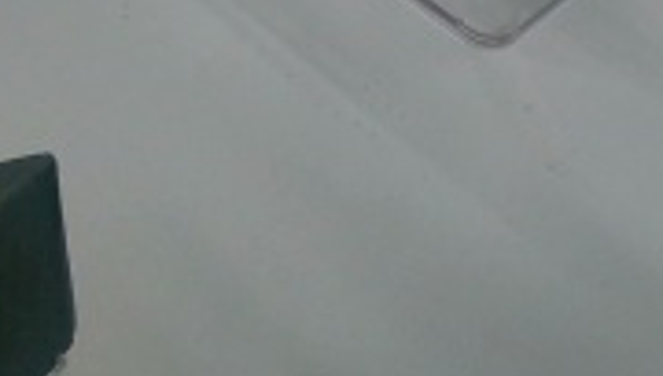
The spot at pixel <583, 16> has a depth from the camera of 208mm.
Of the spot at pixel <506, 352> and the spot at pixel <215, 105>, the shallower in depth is the spot at pixel <506, 352>.
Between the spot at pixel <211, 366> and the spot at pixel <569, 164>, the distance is 90mm.
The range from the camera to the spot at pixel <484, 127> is 186mm.
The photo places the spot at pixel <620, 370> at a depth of 155mm.
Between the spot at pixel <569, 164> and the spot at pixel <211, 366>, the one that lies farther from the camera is the spot at pixel <569, 164>.
